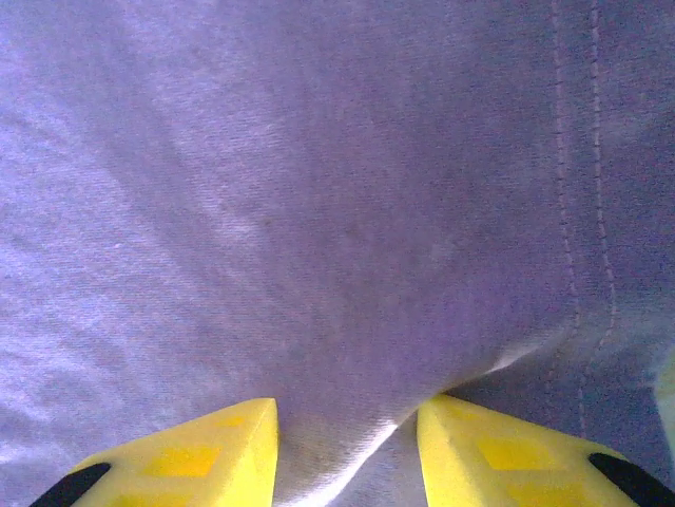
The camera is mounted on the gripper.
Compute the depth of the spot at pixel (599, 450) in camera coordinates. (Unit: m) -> ~0.064 meters
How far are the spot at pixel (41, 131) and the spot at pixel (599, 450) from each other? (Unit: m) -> ~0.132 meters
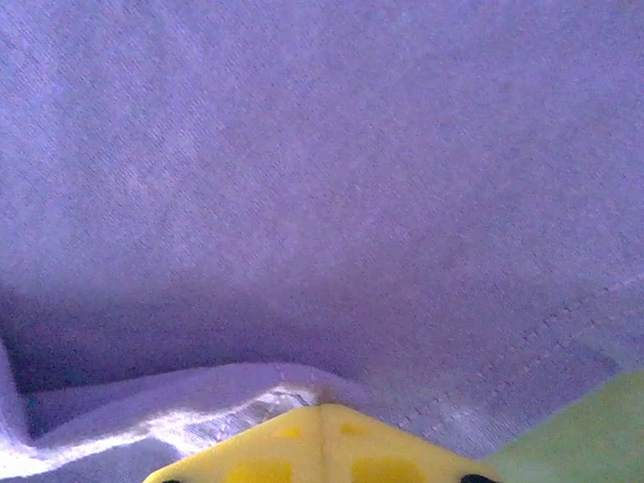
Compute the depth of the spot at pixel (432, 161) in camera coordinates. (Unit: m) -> ~0.086 meters
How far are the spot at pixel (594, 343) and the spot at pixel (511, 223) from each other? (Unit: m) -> ~0.037 meters
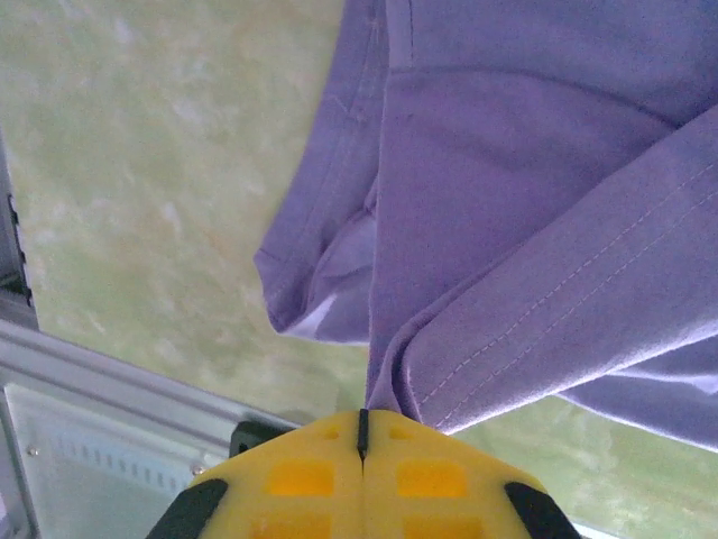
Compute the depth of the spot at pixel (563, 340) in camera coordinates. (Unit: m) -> ~0.144 meters
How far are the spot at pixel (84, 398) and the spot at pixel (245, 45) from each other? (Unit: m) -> ~0.283 meters
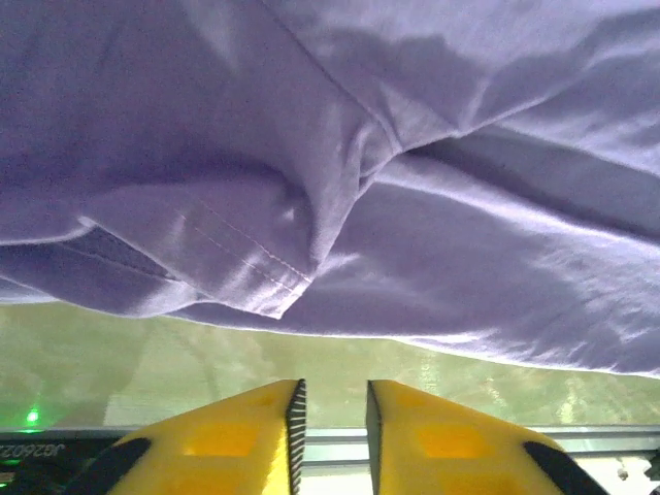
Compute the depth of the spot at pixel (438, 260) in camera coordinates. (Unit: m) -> ~0.180 meters
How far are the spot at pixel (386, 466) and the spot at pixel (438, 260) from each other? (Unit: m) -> ~0.125 meters
